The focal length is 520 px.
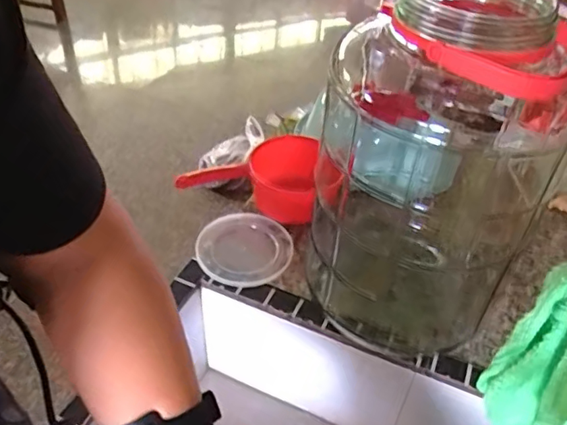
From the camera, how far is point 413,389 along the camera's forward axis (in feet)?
2.09

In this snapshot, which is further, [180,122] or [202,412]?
[180,122]

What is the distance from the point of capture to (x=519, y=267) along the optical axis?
2.446ft

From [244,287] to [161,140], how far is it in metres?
1.77

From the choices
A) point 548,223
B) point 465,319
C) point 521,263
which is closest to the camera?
point 465,319

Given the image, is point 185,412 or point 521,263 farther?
point 521,263

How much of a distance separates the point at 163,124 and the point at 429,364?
6.583 ft

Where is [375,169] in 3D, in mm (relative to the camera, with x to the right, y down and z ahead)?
(141, -67, 786)

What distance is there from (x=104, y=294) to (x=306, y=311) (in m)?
0.36

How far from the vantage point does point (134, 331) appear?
0.35 meters

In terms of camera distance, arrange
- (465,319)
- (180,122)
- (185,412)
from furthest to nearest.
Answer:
(180,122) → (465,319) → (185,412)

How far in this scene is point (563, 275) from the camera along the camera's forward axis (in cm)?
37.6

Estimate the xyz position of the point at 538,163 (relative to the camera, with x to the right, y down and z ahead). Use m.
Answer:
(0.265, -0.050, 0.524)

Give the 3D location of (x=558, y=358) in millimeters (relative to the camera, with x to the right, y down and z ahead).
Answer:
(206, 110, 383)

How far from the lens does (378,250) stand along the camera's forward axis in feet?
2.40

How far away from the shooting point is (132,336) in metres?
0.35

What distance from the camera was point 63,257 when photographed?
0.33m

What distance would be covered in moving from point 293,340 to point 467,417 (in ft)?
0.76

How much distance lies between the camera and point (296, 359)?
2.341 feet

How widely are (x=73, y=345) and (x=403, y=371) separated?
411 mm

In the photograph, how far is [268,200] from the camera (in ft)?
2.53

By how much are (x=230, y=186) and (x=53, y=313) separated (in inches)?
65.17

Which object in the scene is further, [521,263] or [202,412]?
[521,263]
